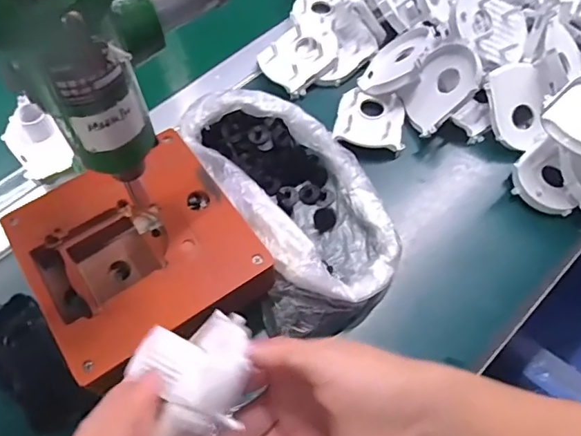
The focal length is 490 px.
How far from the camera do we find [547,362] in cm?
52.2

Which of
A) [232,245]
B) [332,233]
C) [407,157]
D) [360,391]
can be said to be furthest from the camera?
[407,157]

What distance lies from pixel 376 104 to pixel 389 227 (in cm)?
14.2

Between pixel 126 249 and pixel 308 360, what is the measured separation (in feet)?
0.656

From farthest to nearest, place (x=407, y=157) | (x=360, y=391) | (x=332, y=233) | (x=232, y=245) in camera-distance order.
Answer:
(x=407, y=157) > (x=332, y=233) > (x=232, y=245) > (x=360, y=391)

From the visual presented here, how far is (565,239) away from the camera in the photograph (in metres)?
0.440

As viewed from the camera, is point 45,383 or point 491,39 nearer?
point 45,383

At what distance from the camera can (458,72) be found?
463 millimetres

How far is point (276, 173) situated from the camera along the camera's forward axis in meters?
0.459

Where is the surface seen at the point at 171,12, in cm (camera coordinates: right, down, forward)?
(-6.1, -10.5, 25.3)

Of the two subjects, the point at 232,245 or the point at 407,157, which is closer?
the point at 232,245

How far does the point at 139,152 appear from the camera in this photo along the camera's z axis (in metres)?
0.275

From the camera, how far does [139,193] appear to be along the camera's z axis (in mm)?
312

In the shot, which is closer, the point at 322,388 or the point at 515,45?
the point at 322,388

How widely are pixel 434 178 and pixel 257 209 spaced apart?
0.196 meters

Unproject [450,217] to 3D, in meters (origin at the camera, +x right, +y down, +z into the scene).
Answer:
(0.147, 0.000, 0.459)

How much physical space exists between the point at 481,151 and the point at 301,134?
0.178 metres

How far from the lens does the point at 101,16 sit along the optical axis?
0.202m

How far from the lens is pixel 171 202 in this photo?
0.368 metres

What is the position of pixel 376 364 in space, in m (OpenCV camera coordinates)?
(0.044, 0.075, 0.250)

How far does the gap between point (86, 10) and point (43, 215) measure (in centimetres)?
22.6

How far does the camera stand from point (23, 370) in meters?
0.373

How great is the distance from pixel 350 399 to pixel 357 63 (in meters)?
0.374
